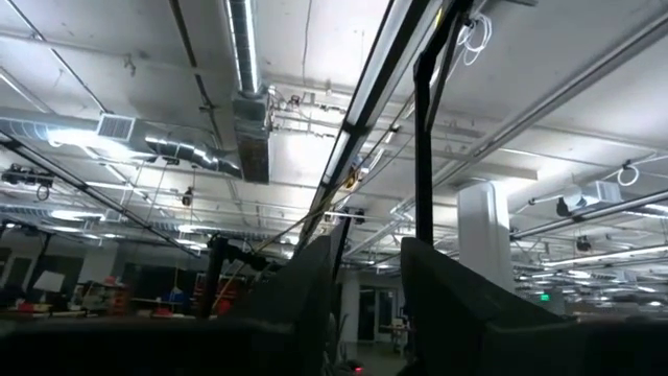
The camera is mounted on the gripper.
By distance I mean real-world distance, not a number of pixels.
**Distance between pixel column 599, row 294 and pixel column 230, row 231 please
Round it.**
~19 ft

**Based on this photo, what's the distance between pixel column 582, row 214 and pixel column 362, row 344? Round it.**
~9 ft

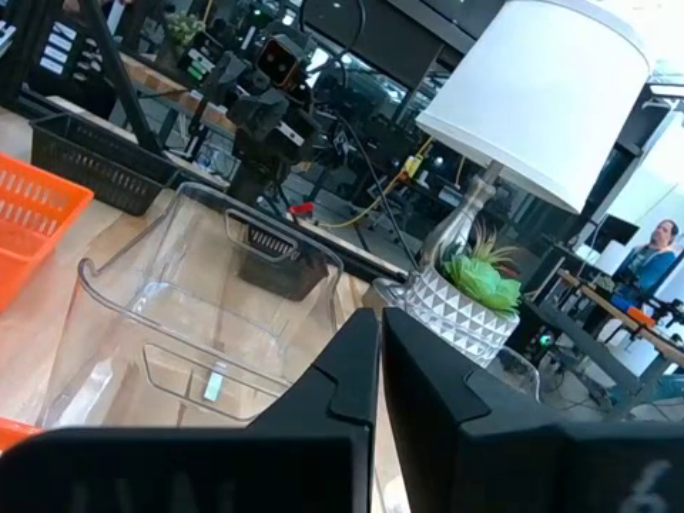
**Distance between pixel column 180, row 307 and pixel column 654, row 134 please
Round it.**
~18 ft

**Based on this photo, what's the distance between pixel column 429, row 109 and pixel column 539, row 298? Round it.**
~13 ft

